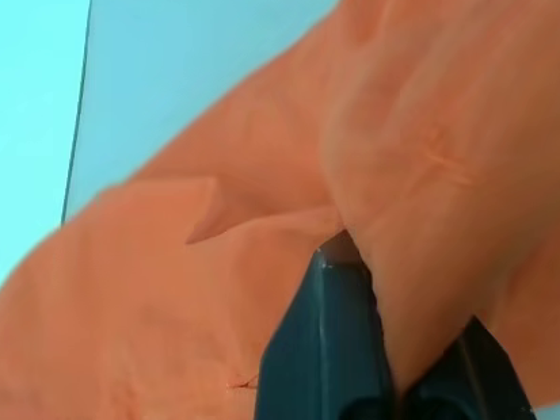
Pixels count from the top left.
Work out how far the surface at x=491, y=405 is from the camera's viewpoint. Approximately 5.9 cm.
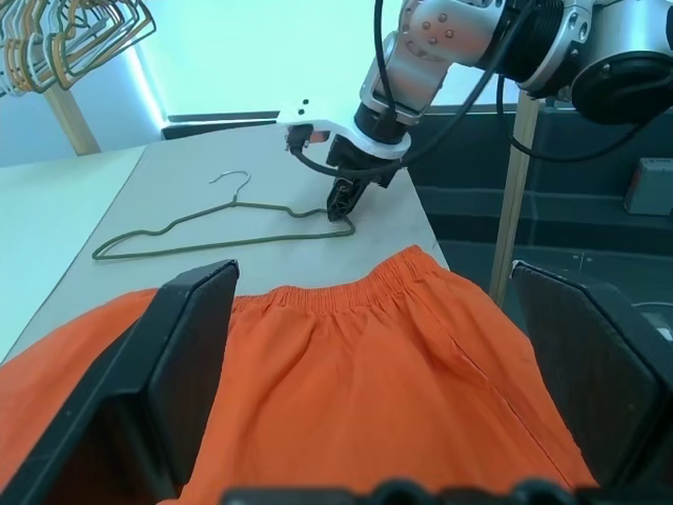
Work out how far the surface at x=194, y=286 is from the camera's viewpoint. Approximately 8.0 cm.
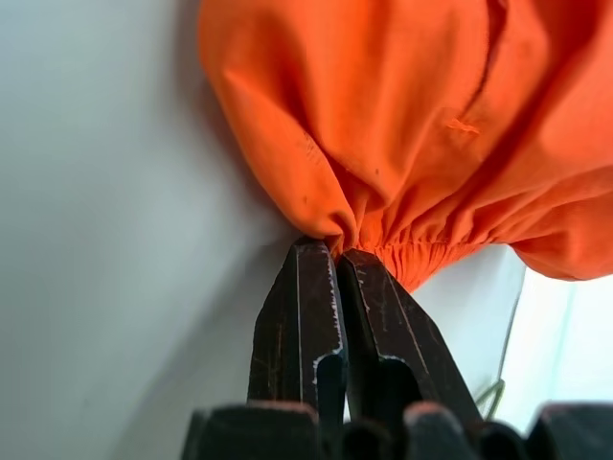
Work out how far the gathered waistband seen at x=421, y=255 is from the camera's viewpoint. Approximately 11.4 cm.
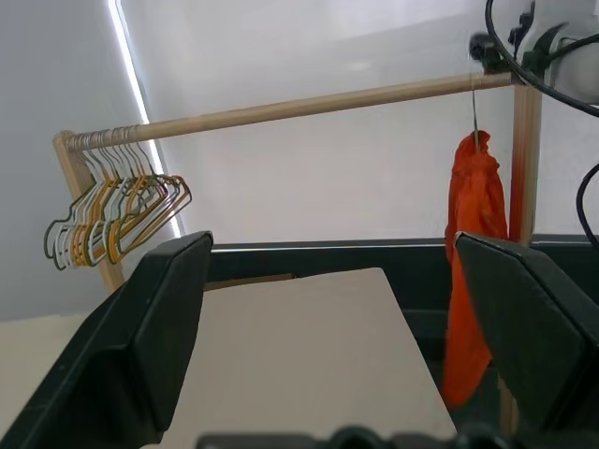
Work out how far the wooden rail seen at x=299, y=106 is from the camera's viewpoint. Approximately 65.7 cm.
